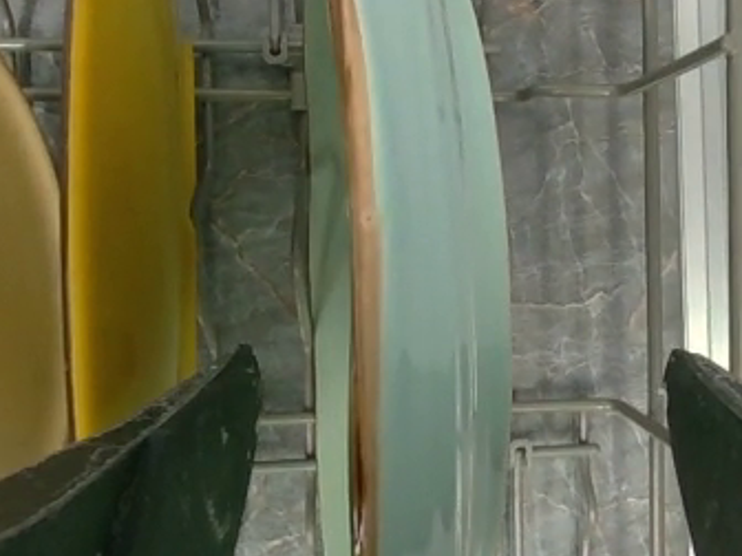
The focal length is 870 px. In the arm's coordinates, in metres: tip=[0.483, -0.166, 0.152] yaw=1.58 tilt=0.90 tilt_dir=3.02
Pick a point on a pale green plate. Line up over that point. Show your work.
Pale green plate: pixel (400, 281)
Where the gripper would land: (397, 331)
Offset right in the image ≈ -0.016 m
Offset up in the image ≈ 0.017 m
Image right, in the arm's axes = (cos(yaw), sin(yaw)) = (cos(1.58), sin(1.58)) = (-0.009, 1.000)
Image up, in the arm's axes = (-sin(yaw), cos(yaw)) = (-1.000, -0.009)
Move = offset right × image right + offset up × image up = -0.016 × (-0.009, 1.000) + 0.017 × (-1.000, -0.009) = (-0.017, -0.016) m
Goal = tip + move = (0.483, -0.166) + (-0.017, -0.016) = (0.466, -0.182) m
Length of the move = √((-0.017)² + (-0.016)²) = 0.023 m
Lined up before the move (within 0.02 m)? 0.023 ≥ 0.02, so no
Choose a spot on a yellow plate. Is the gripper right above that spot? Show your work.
Yellow plate: pixel (131, 146)
Where the gripper would land: (397, 331)
Offset right in the image ≈ -0.055 m
Offset up in the image ≈ 0.040 m
Image right, in the arm's axes = (cos(yaw), sin(yaw)) = (cos(1.58), sin(1.58)) = (-0.009, 1.000)
Image up, in the arm's axes = (-sin(yaw), cos(yaw)) = (-1.000, -0.009)
Move = offset right × image right + offset up × image up = -0.055 × (-0.009, 1.000) + 0.040 × (-1.000, -0.009) = (-0.040, -0.055) m
Goal = tip + move = (0.483, -0.166) + (-0.040, -0.055) = (0.443, -0.221) m
Length of the move = √((-0.040)² + (-0.055)²) = 0.068 m
Lined up (within 0.02 m)? 0.068 ≥ 0.02, so no
